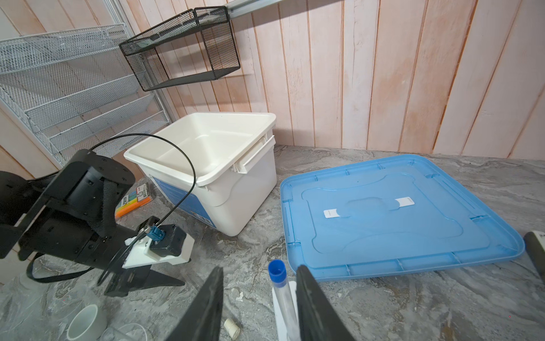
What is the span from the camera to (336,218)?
1.232 ft

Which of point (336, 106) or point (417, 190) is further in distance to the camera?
point (336, 106)

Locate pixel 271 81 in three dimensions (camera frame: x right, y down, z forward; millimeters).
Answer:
(35, -236, 560)

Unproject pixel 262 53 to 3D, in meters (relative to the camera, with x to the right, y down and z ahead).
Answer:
(0.008, -0.296, 0.530)

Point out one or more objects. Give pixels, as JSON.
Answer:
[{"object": "white six-hole rack", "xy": [282, 319]}]

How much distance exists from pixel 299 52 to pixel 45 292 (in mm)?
784

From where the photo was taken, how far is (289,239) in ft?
1.19

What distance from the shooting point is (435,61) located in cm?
37.5

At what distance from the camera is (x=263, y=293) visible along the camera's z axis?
1.011 feet

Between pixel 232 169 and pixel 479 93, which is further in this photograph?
pixel 479 93

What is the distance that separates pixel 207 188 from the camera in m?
0.30

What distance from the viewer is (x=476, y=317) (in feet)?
0.76

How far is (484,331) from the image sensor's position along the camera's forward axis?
22.1 centimetres

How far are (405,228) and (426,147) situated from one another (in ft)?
0.80

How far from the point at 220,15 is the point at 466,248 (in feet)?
2.05

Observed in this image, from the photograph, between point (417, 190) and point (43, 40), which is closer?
point (417, 190)

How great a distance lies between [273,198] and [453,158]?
41.7 centimetres

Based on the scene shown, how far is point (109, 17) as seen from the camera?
654 millimetres
